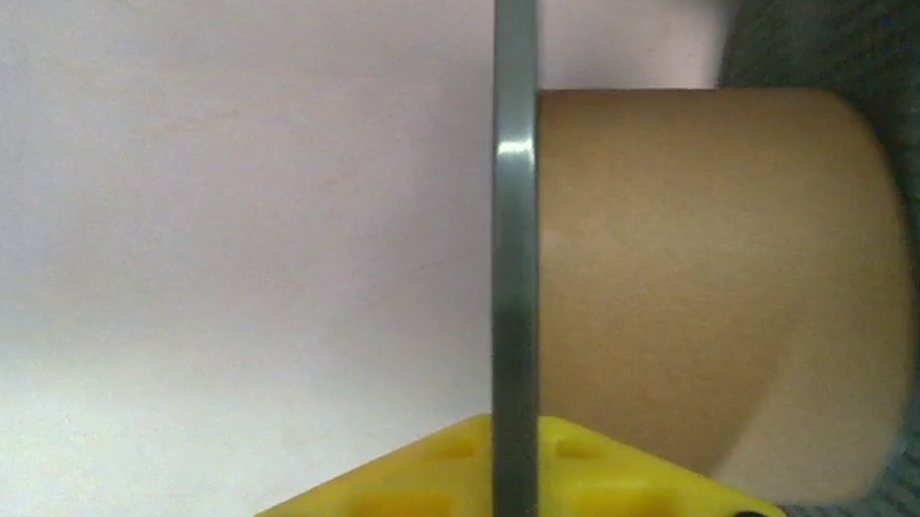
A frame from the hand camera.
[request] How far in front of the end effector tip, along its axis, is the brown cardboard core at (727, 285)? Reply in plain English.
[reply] The axial distance from the jaws to the brown cardboard core at (727, 285) is 3 centimeters.
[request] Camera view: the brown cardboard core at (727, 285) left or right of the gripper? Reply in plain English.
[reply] To line up with the brown cardboard core at (727, 285), the gripper must shift right.
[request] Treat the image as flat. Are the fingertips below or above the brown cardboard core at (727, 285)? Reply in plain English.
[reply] The fingertips appear below the brown cardboard core at (727, 285) in the image.
